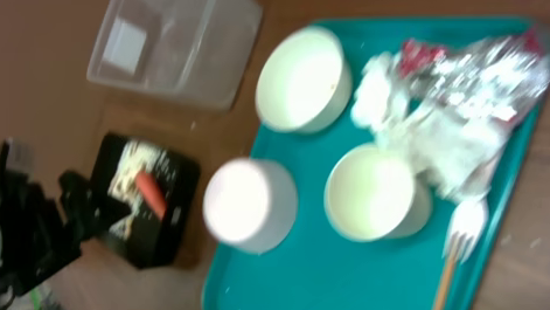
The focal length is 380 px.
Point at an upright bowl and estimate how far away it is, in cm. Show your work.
Location: (302, 81)
Edges: (301, 132), (307, 27)
Span in the image = sqrt((307 - 301)^2 + (132 - 27)^2) = 105 px
Actual span: about 11.9 cm
Depth = focal length * actual span / span in the image = 380 * 11.9 / 105 = 43.1 cm
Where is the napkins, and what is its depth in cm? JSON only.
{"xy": [382, 97], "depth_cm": 38.1}
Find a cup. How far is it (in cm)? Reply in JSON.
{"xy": [371, 195], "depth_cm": 31.6}
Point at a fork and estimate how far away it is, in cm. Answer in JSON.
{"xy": [444, 293], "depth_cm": 32.9}
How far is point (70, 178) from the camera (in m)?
0.343
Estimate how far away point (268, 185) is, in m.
0.415
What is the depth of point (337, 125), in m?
0.435
